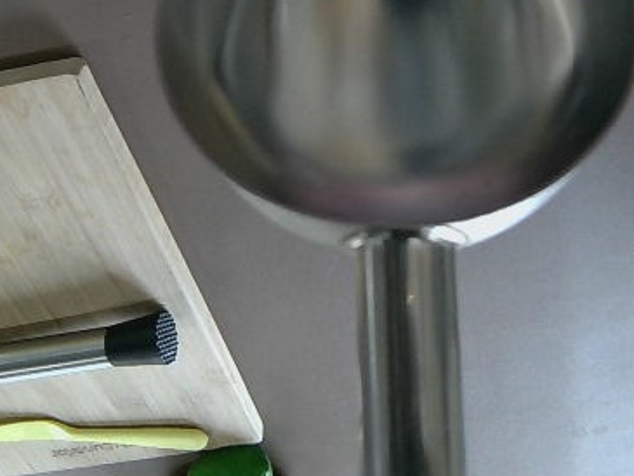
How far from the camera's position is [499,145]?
0.407ft

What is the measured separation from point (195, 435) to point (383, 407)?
495mm

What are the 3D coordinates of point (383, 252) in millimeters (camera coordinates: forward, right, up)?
(115, 9, -2)

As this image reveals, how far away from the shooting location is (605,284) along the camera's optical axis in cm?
50.4

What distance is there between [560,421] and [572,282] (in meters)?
0.157

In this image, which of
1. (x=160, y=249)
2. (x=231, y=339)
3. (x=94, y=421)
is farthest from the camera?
(x=94, y=421)

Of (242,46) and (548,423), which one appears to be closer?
(242,46)

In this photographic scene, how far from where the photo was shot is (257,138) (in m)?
0.129

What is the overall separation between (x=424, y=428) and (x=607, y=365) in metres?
0.498

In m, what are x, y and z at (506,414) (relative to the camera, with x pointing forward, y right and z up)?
(0.605, 0.140, -0.130)

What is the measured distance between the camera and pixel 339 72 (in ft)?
0.403

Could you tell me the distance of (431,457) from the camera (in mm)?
107

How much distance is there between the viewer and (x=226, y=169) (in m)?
0.135

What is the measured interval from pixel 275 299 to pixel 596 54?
394mm

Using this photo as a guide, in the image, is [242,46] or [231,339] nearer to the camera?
[242,46]

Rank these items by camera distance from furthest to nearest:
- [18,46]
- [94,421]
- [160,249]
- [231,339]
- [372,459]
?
[94,421] → [231,339] → [160,249] → [18,46] → [372,459]

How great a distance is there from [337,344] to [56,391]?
7.46 inches

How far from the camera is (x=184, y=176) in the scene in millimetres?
441

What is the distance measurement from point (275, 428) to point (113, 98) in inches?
12.09

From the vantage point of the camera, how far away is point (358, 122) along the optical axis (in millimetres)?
122

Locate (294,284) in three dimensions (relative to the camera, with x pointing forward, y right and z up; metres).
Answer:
(0.503, -0.014, -0.028)

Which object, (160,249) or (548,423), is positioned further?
(548,423)

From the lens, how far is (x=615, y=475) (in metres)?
0.668
